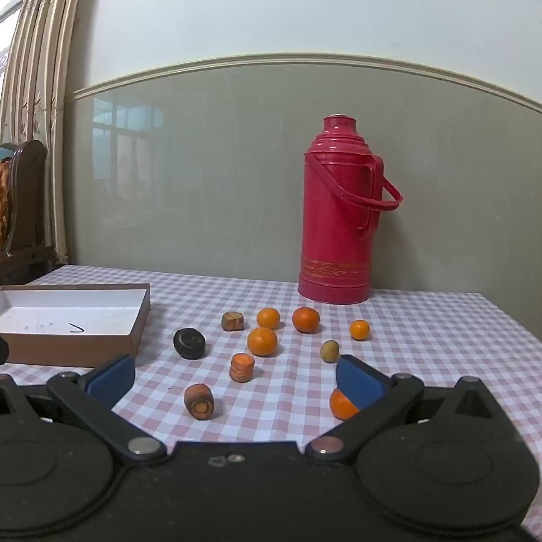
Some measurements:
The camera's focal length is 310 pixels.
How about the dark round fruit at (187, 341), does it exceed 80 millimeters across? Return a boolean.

False

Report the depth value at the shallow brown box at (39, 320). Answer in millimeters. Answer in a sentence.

The camera is separated from the shallow brown box at (39, 320) by 460 millimeters.

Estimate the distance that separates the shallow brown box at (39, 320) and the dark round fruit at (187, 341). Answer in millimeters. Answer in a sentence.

The 3D distance between the shallow brown box at (39, 320) and the dark round fruit at (187, 341) comes to 292 millimeters.

